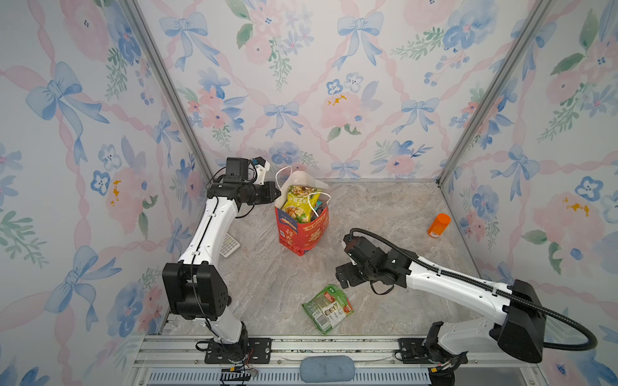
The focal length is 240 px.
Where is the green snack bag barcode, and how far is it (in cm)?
(330, 307), 82.9 cm
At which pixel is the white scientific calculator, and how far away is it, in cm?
(230, 245), 97.9 cm
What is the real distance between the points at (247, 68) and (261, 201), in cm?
49.5
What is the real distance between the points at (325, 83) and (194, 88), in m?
0.494
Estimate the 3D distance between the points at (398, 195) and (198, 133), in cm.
96.7
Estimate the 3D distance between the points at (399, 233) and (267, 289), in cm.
59.2
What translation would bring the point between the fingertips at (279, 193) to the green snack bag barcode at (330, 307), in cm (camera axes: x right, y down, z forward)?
17.4, 39.5, -0.8
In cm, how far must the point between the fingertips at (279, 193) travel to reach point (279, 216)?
8.2
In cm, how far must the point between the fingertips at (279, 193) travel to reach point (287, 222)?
10.6
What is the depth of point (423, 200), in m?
1.162
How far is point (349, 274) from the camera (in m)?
0.699
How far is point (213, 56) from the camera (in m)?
0.825
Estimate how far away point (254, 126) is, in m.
1.036
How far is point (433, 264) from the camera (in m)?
0.524
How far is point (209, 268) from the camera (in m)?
0.443
